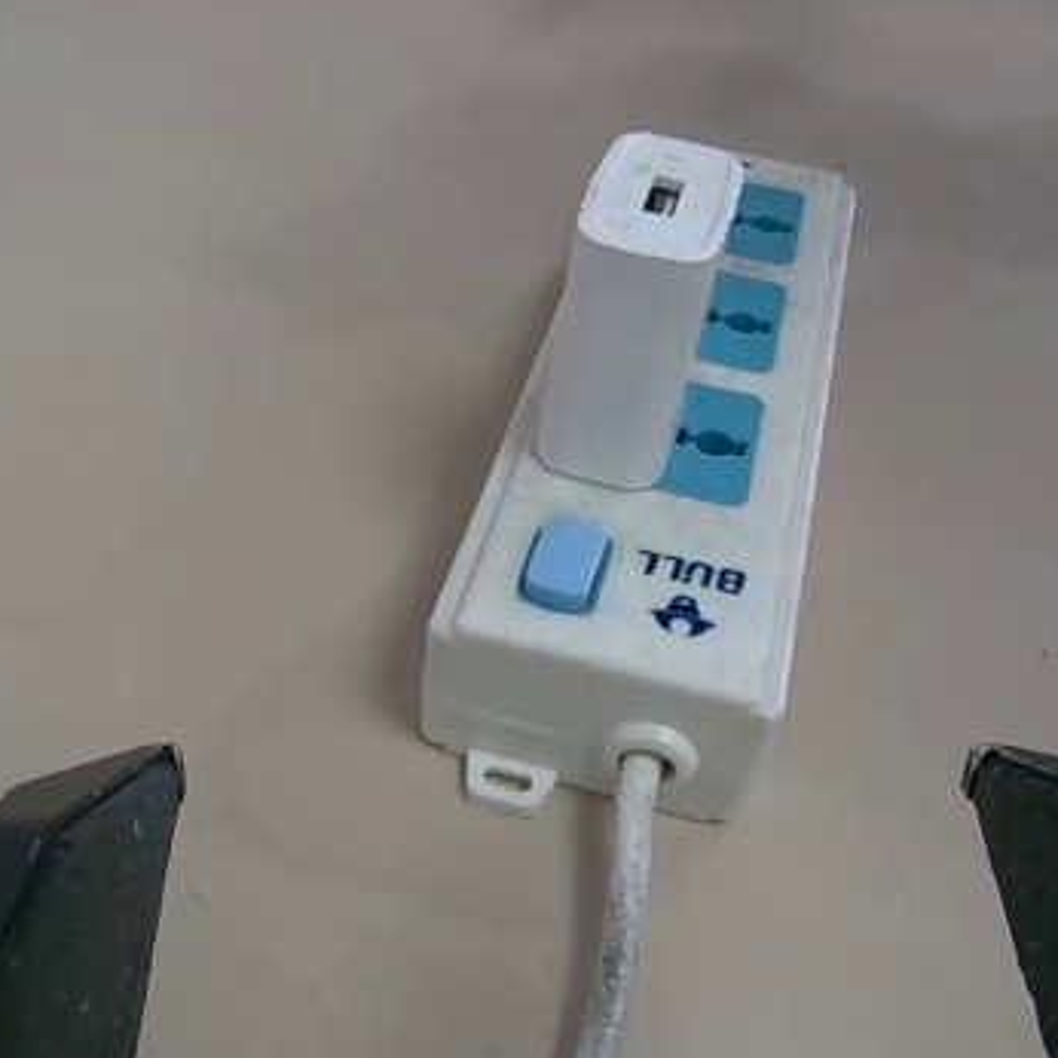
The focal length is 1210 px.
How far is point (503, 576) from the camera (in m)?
0.195
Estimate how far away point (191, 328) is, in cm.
28.1
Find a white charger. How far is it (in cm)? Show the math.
Pixel: (640, 304)
Opposite edges: (584, 477), (676, 141)
Apparent size = √((676 - 584)² + (477 - 141)²) = 348 px
True size ≈ 5.5 cm
Distance = focal length × true size / apparent size = 1210 × 5.5 / 348 = 19.1 cm
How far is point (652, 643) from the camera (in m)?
0.188
